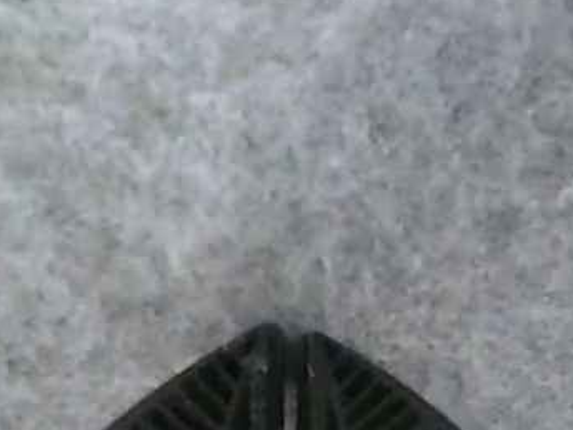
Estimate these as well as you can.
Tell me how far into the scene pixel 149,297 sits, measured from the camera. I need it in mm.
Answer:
116 millimetres or so.
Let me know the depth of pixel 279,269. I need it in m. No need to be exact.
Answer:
Close to 0.12 metres.
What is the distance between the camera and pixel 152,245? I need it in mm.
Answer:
Close to 114 millimetres.
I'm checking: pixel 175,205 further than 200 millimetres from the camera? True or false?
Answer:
False
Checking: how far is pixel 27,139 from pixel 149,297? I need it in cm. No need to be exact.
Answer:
My estimate is 3 centimetres.
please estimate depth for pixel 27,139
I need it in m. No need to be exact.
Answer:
Looks like 0.11 metres.
